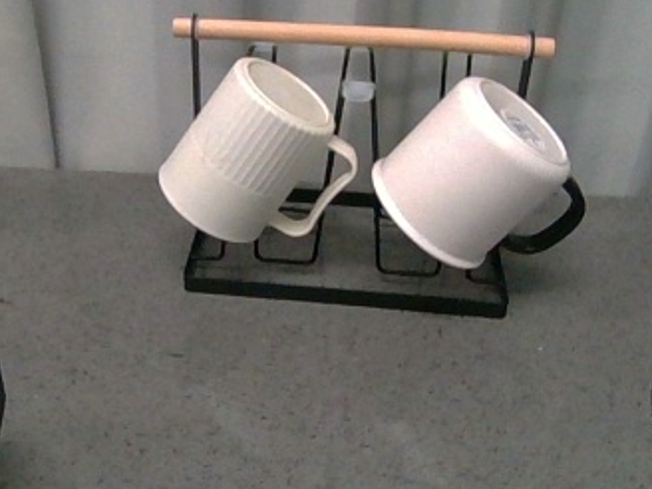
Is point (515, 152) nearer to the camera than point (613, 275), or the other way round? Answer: point (515, 152)
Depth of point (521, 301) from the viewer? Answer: 57.5 centimetres
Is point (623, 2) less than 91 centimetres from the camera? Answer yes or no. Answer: yes
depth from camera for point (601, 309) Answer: 57.4 centimetres
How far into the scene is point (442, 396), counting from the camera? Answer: 49.4 centimetres
